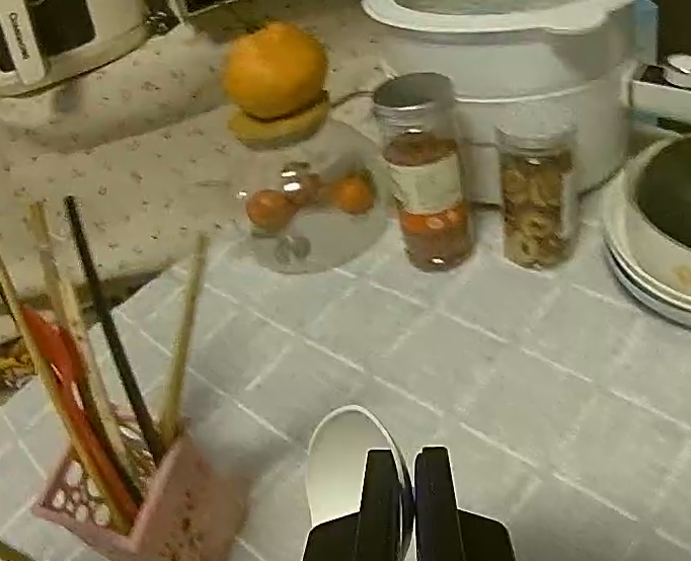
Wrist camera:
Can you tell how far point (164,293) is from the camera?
About 54.4 centimeters.
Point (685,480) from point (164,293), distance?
About 44.0 centimeters.
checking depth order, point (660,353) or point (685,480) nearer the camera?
Point (685,480).
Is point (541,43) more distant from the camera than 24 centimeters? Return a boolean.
True
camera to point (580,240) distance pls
About 47.2 centimeters.
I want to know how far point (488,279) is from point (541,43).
About 18.1 centimeters.
